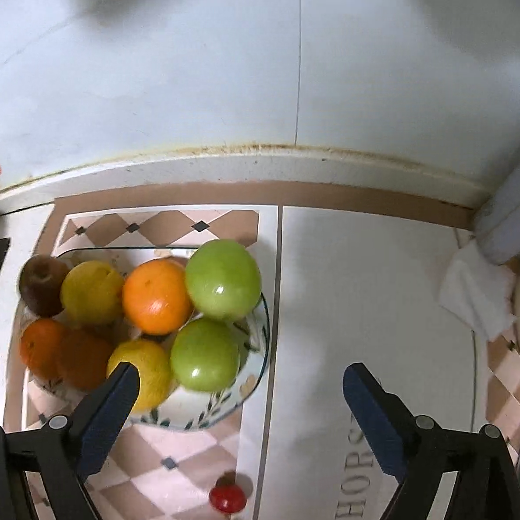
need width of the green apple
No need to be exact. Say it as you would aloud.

Two inches.

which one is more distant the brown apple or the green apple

The brown apple.

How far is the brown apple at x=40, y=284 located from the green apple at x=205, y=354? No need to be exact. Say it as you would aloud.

Seven inches.

